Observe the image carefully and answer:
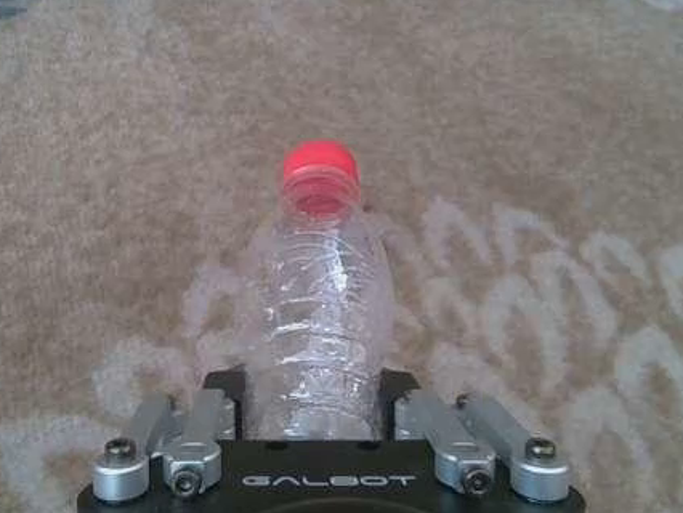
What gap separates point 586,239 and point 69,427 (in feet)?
0.886

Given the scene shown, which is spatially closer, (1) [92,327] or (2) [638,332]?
(1) [92,327]

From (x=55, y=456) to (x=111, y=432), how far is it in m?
0.020

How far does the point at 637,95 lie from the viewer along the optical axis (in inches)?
18.55

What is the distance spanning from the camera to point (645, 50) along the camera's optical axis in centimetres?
52.7

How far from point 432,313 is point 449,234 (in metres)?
0.055

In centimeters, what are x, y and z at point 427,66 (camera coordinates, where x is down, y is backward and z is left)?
(-13.2, -44.0, -5.9)

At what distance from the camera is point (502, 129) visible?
0.405 metres

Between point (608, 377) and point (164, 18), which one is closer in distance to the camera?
point (608, 377)

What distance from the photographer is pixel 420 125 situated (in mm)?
388

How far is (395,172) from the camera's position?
0.352 metres

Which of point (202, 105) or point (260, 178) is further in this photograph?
point (202, 105)

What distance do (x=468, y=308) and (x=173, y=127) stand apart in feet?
0.601

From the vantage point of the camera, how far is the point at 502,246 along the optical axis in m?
0.329

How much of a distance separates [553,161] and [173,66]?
0.785 ft

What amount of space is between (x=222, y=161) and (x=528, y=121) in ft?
0.679

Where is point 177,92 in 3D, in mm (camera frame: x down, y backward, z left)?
(-97, -362, 97)

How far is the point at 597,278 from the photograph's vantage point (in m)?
0.328

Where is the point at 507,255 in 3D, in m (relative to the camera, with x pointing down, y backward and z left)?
(-0.001, -0.325, -0.082)

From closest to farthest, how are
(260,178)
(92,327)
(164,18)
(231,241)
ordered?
(92,327)
(231,241)
(260,178)
(164,18)

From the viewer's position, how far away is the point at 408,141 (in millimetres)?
375

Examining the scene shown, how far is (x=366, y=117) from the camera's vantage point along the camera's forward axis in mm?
382

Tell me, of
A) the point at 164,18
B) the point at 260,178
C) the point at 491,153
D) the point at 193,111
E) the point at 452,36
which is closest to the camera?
the point at 260,178
